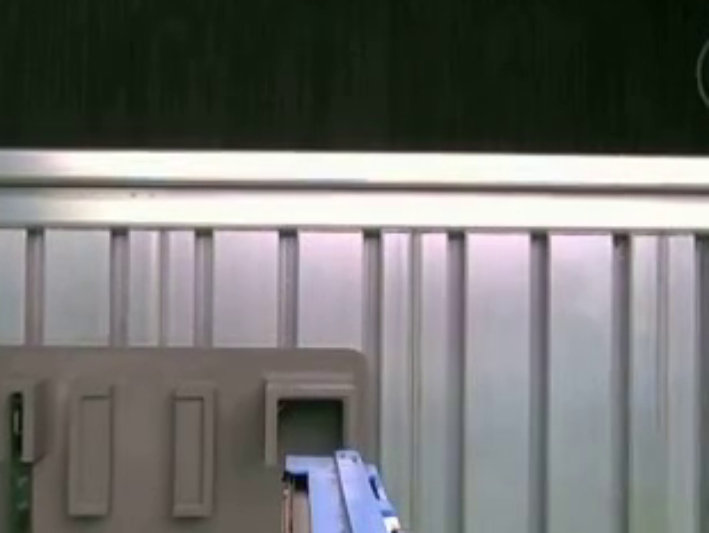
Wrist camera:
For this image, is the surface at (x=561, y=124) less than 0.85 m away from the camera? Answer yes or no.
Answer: no
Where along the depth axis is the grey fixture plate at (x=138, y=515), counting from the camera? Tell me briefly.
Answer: Roughly 0.404 m.
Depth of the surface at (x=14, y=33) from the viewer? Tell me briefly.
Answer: The surface at (x=14, y=33) sits about 1.219 m away.
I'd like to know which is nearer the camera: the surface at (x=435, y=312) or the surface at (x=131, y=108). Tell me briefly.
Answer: The surface at (x=435, y=312) is closer.
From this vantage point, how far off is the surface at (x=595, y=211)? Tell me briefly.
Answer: I'd estimate 0.439 m.
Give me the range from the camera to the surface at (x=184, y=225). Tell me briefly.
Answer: About 0.422 m.
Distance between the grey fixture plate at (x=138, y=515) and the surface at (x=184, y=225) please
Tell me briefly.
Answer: It's about 0.135 m.
